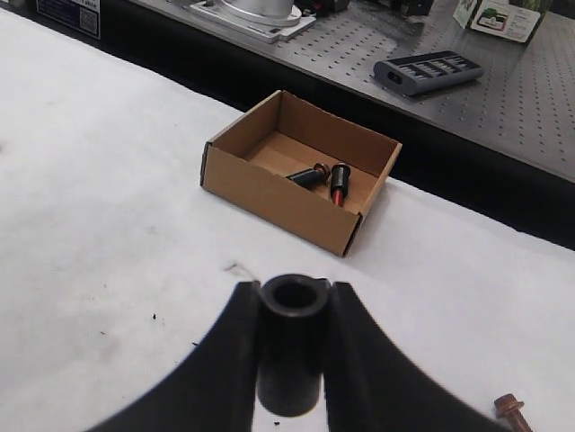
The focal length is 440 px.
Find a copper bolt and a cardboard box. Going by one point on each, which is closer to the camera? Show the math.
Copper bolt: at (508, 405), depth ≈ 29.5 cm
Cardboard box: at (284, 135), depth ≈ 52.3 cm
Depths: 29.5 < 52.3
Answer: copper bolt
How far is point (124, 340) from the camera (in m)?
0.279
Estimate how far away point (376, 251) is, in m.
0.405
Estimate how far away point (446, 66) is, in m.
0.631
